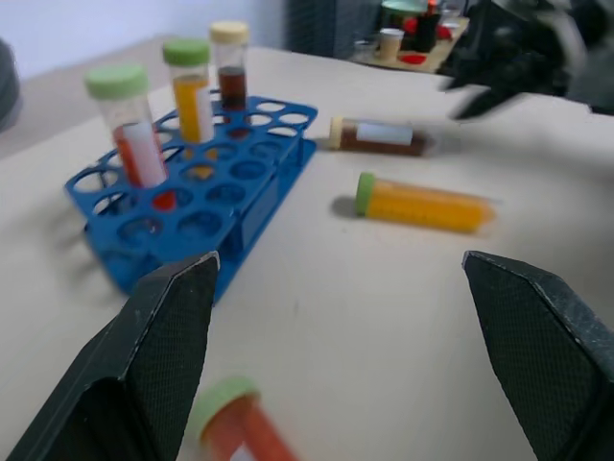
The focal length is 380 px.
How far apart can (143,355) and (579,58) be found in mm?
396

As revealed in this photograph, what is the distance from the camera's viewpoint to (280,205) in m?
0.327

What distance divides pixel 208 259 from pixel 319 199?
24.7 cm

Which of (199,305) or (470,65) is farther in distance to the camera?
(470,65)

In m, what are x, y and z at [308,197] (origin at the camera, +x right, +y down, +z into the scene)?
(0.001, -0.030, 0.338)

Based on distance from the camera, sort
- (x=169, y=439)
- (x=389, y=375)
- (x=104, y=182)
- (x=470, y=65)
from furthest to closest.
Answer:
(x=470, y=65), (x=104, y=182), (x=389, y=375), (x=169, y=439)

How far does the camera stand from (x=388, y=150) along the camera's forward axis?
399 millimetres

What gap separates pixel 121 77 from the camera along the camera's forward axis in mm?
223

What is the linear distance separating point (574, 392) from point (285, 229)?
0.828ft

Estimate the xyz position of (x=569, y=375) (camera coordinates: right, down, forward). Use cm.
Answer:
(4.3, 2.4, 6.1)

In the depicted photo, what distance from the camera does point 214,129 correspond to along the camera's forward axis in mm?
340

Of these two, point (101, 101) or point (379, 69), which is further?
point (379, 69)

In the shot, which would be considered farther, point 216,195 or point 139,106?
point 216,195

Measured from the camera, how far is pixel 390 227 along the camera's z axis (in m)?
0.308

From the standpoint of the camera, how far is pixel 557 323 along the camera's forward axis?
0.211ft

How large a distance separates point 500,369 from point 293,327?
15.7cm

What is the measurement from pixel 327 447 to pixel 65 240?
24.1 centimetres

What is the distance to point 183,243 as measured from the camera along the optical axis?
227 millimetres

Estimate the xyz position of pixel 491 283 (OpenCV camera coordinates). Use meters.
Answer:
(0.043, 0.012, 0.087)

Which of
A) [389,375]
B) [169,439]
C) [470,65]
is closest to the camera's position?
[169,439]

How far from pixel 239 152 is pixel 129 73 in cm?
10.2

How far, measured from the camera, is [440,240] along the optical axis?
0.296 m

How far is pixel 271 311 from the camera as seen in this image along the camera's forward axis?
238 mm
